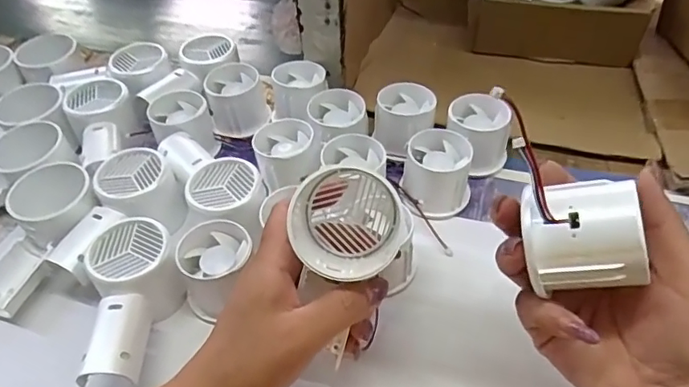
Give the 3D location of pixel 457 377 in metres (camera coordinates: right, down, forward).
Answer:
(0.073, 0.120, 0.345)

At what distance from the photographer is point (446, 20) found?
0.662 metres

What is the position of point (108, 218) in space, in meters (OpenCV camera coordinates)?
(-0.175, 0.019, 0.394)

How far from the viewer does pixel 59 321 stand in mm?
374

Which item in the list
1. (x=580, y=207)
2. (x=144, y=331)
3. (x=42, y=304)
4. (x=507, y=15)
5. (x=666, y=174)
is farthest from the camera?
(x=507, y=15)

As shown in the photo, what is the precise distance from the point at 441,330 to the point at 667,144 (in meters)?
0.273

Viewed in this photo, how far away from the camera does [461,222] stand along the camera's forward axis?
1.397 feet

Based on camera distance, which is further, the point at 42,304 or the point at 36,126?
the point at 36,126

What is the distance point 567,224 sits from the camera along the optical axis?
0.811ft

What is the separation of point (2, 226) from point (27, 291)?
0.326 ft

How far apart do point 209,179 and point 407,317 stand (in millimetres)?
180

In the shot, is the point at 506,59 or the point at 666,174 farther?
the point at 506,59

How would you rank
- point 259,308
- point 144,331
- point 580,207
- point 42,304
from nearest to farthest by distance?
point 580,207
point 259,308
point 144,331
point 42,304

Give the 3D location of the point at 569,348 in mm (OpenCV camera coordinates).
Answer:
(119, 82, 281)

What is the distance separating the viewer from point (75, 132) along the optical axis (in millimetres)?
469

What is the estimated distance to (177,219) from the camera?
1.398ft

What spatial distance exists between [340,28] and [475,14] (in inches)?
7.32

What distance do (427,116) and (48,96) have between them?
14.35 inches

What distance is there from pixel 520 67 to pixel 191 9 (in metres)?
1.392

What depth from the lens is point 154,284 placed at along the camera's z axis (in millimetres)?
355

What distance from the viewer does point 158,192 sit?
1.368 ft

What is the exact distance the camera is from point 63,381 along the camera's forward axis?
347 millimetres

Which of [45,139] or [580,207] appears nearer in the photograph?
[580,207]
